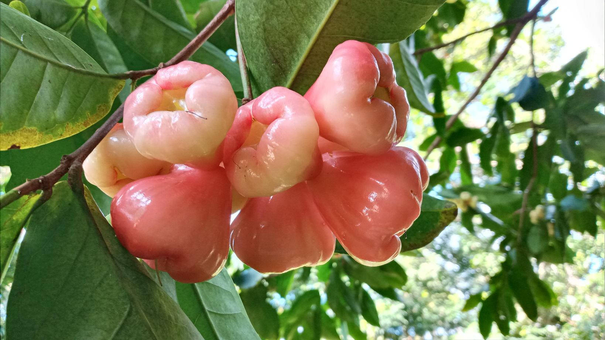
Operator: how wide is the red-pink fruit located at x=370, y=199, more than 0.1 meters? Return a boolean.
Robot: false
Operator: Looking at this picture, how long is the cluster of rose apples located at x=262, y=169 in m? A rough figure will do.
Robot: I'd put the cluster of rose apples located at x=262, y=169 at 0.13 meters.
